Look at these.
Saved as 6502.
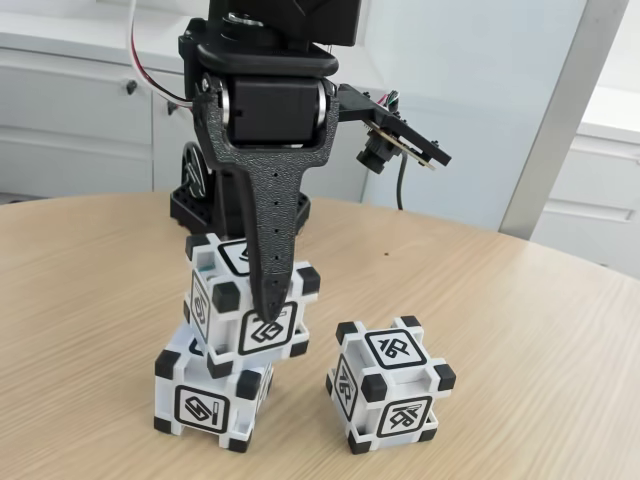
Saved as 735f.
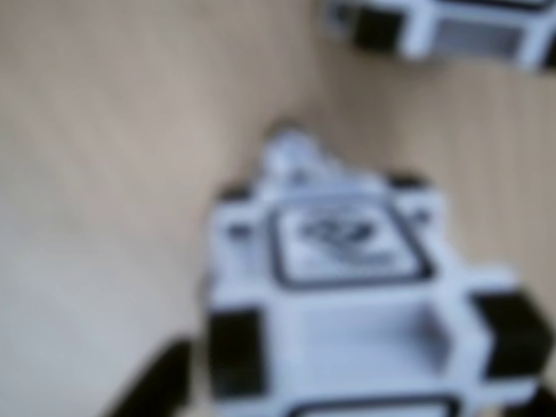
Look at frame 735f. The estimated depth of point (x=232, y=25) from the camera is 10.7 centimetres.
